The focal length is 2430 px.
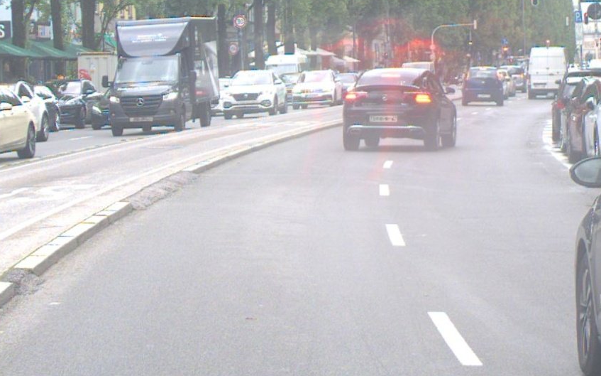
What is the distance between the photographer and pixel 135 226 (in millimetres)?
23671

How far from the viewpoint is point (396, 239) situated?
22332 millimetres

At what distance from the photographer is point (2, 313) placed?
14561mm

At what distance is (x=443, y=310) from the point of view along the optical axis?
1576 cm

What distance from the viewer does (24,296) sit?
51.5ft

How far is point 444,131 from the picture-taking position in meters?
47.2
